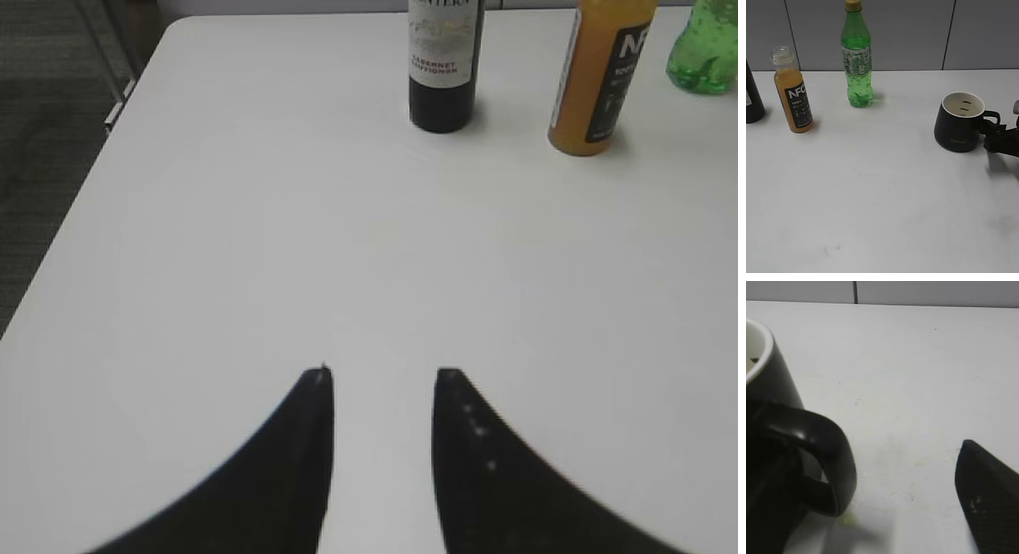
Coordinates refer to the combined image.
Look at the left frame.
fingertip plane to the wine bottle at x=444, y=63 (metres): 0.410
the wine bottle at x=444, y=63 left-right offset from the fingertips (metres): right by 0.057
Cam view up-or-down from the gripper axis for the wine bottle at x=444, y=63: up
